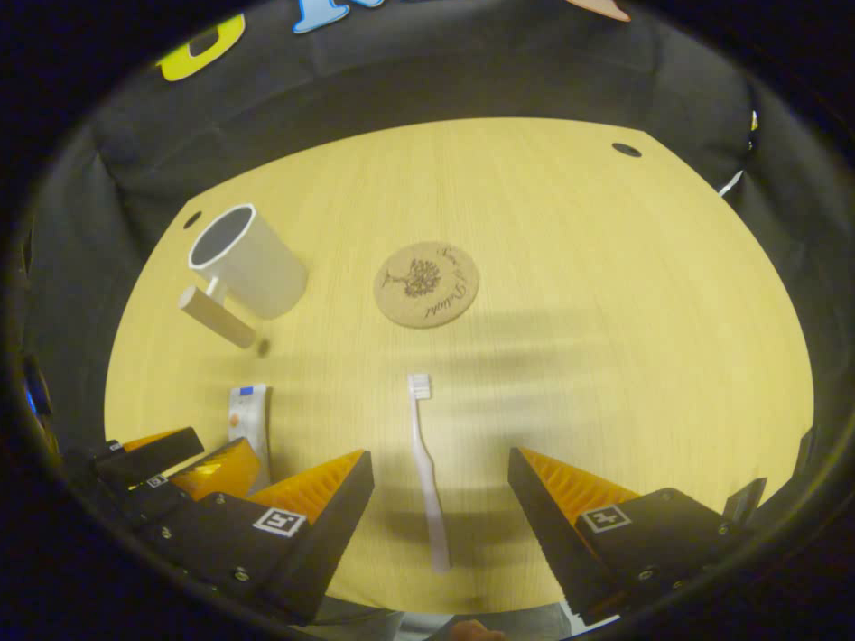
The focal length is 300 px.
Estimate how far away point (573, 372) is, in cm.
22.7
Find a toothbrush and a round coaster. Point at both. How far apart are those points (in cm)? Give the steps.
Toothbrush: at (417, 380), depth ~ 23.4 cm
Round coaster: at (429, 276), depth ~ 27.5 cm
Difference in the image plane ~ 10.5 cm
Depth difference = 27.5 - 23.4 = 4.1 cm
Total distance = sqrt(difference in the image plane**2 + depth difference**2) = sqrt(10.5**2 + 4.1**2) = 11.3 cm
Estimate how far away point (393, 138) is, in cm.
43.5
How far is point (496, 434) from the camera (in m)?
0.212
